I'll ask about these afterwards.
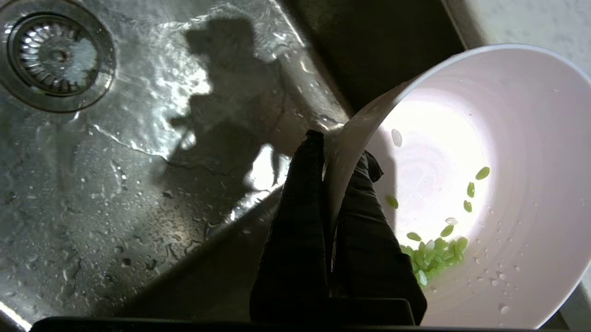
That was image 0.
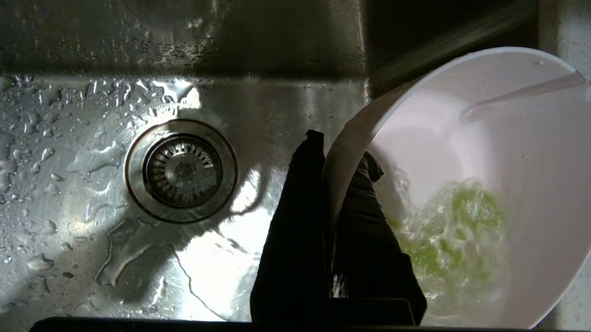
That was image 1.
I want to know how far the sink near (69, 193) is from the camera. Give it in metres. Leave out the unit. 0.296
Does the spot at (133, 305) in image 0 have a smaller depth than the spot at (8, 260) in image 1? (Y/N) N
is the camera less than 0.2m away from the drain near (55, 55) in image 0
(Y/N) N
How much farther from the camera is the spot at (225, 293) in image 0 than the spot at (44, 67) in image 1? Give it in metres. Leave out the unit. 0.100
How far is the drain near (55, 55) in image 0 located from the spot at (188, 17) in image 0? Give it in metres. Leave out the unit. 0.137
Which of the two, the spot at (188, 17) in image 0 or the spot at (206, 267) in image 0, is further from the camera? spot at (206, 267) in image 0
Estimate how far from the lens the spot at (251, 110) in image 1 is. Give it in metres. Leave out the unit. 0.342
